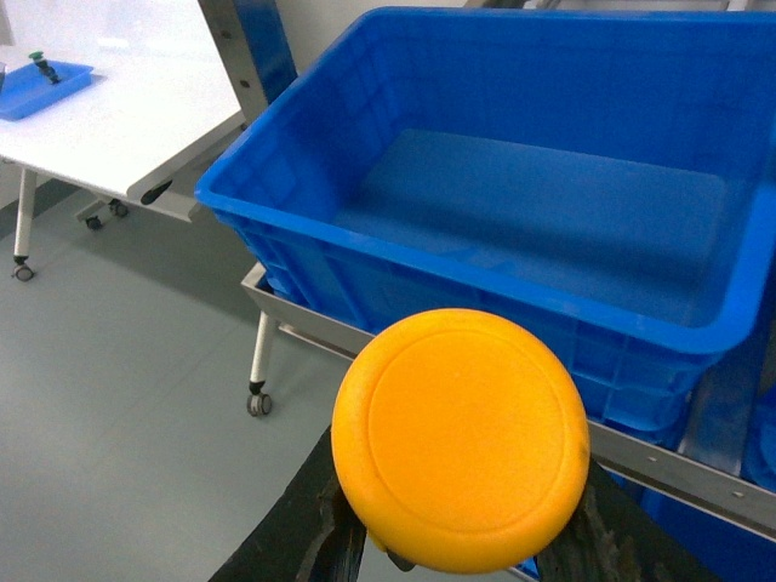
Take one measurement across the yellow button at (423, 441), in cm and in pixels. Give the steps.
True span ≈ 3.9 cm
Edge pixels: (331, 441), (589, 441)
Span in the image = 589 - 331 = 258 px
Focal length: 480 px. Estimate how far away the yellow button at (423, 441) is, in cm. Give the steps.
Distance from the camera = focal length · true span / span in the image = 480 · 3.9 / 258 = 7.3 cm
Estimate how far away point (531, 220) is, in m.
0.525
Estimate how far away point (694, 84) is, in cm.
43.1
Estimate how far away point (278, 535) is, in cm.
6.2
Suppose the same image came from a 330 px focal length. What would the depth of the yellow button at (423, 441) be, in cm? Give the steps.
Distance from the camera = focal length · true span / span in the image = 330 · 3.9 / 258 = 5.0 cm
